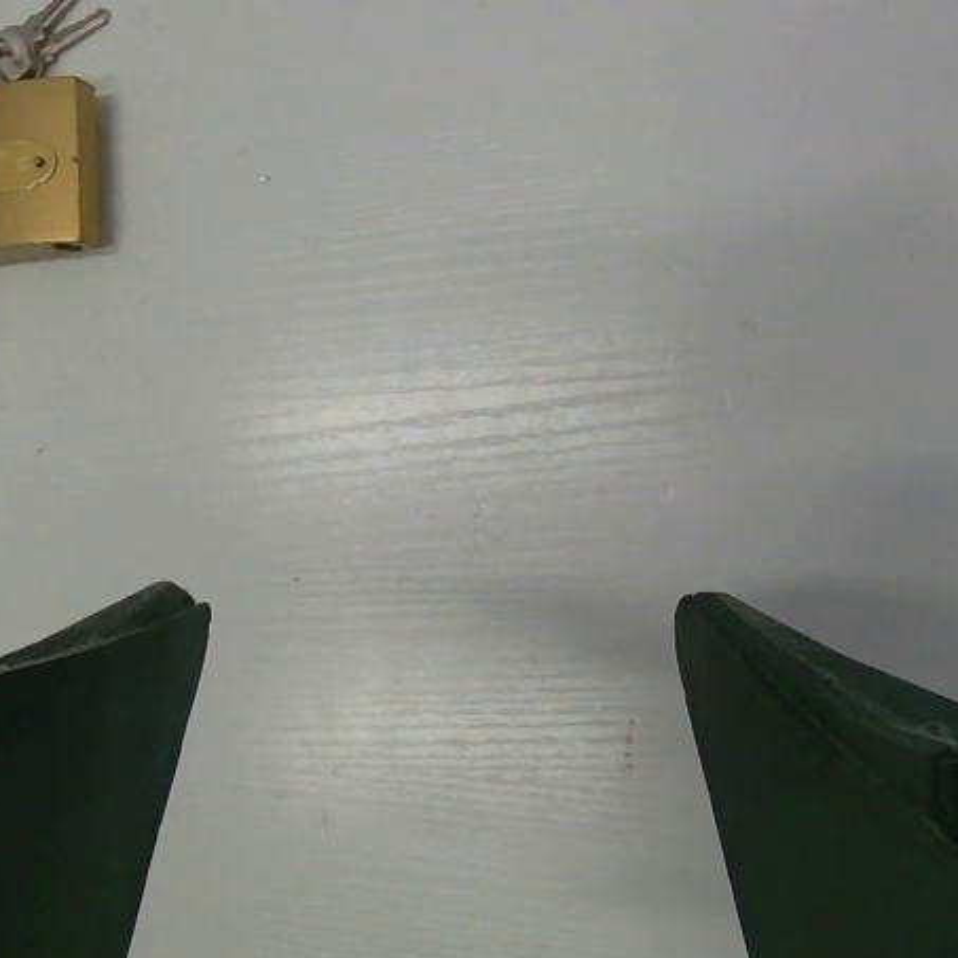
fingers to the padlock at (7, 153) forward along the tool axis:
16.2 cm
TCP lateral offset to the padlock at (7, 153):
left 13.5 cm
